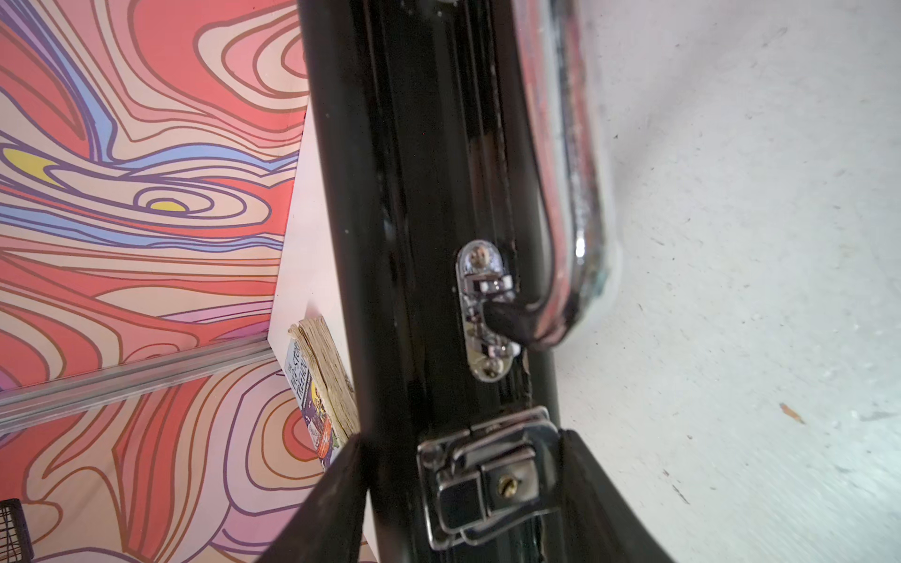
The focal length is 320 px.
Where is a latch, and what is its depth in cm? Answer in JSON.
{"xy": [489, 470], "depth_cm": 7.6}
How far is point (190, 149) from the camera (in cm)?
38.2
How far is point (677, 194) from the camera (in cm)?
15.9
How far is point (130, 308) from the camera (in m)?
0.44
